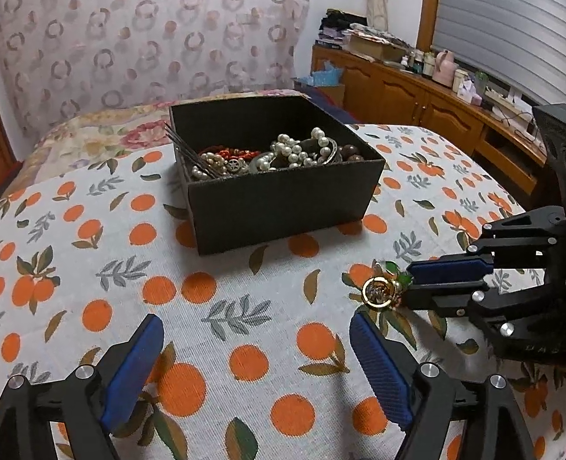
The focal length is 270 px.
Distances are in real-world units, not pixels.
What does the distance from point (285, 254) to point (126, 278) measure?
103 millimetres

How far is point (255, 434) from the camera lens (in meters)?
0.10

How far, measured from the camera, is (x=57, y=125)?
4.363 feet

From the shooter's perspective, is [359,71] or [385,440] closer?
[385,440]

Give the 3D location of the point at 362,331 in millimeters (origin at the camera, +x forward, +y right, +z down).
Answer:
(105, 34, 42)

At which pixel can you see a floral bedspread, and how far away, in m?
(91, 138), 0.830 m

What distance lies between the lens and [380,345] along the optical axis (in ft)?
0.29

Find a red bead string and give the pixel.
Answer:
(228,150)

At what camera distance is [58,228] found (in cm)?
16.3

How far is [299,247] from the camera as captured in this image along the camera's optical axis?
0.590ft

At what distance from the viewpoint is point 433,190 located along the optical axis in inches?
10.30

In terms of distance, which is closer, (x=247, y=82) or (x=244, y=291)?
(x=244, y=291)

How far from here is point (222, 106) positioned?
0.22m

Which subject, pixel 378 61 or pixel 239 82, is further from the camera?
pixel 239 82

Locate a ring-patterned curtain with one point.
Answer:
(152,25)

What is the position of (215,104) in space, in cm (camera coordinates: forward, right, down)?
(21.5, -5.7, -11.2)

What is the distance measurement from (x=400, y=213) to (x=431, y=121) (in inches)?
54.33

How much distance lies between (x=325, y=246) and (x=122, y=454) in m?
0.17

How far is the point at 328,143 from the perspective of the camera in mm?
187

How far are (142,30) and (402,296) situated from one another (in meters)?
2.03
